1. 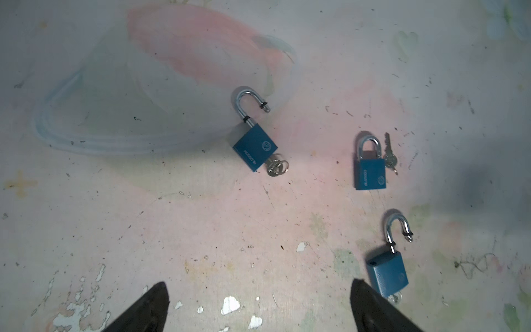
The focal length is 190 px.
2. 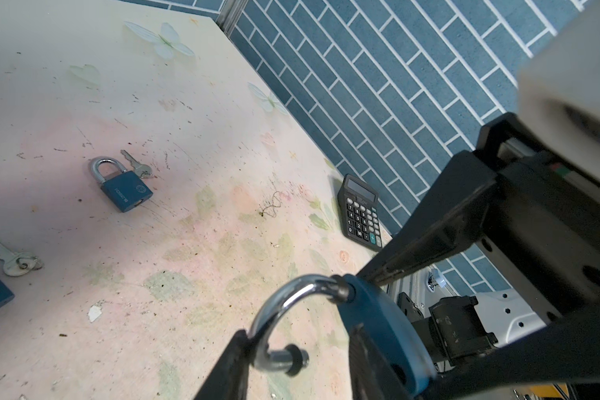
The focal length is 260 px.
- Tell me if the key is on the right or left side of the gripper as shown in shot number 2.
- Left
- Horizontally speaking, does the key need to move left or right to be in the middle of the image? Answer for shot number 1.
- Left
